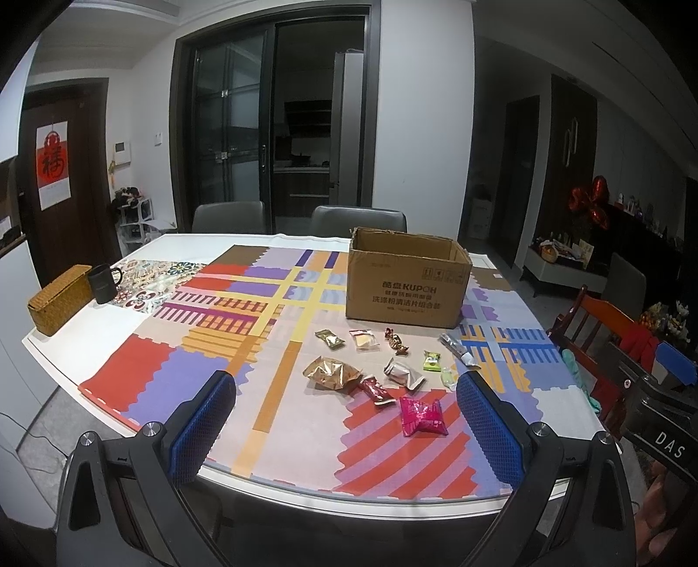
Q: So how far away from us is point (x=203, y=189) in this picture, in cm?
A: 180.3
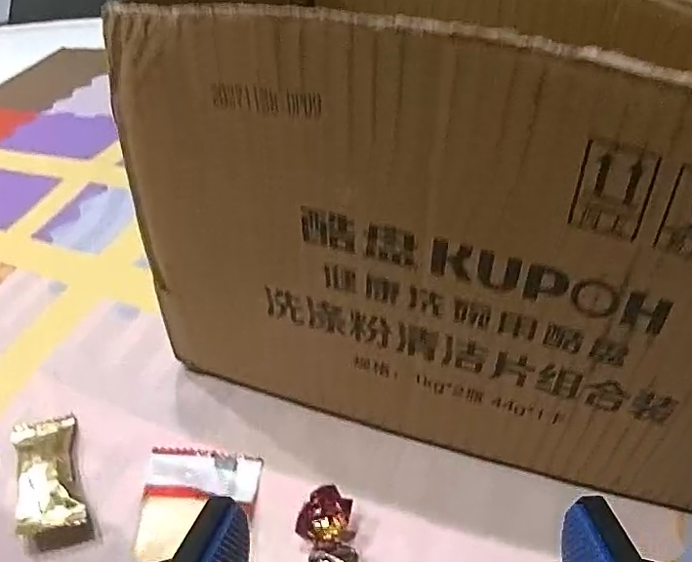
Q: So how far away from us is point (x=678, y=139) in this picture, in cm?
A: 11.1
